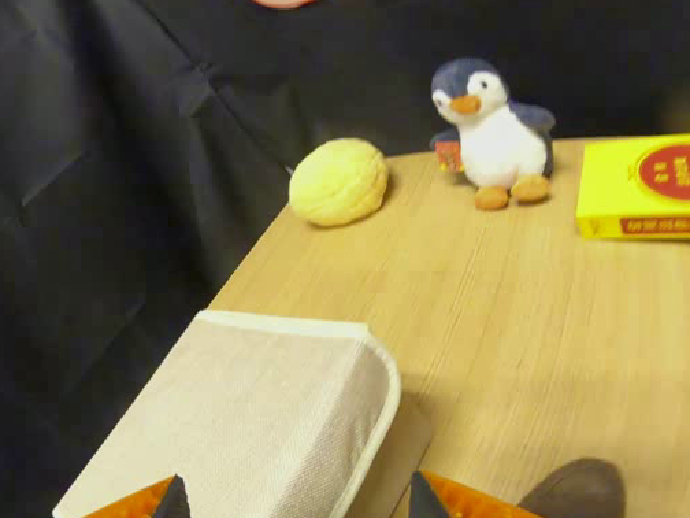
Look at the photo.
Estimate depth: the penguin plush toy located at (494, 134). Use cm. roughly 51.5 centimetres
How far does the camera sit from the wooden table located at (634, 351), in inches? roughly 12.7 inches
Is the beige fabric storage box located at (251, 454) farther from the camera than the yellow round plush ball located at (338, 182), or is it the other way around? the yellow round plush ball
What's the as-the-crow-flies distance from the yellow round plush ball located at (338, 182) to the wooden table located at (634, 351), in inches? roughly 19.0 inches
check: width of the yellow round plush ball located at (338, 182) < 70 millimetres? no
